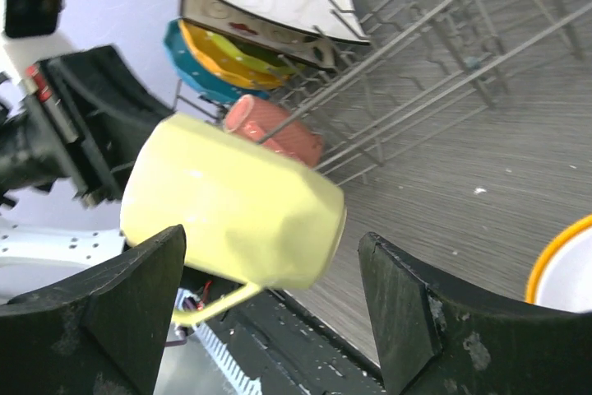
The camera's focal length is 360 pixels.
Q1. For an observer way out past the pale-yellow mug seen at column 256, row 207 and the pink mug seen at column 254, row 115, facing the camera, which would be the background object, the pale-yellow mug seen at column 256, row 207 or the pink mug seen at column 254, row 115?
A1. The pale-yellow mug.

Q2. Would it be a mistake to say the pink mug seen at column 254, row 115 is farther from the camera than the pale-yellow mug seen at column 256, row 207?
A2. No.

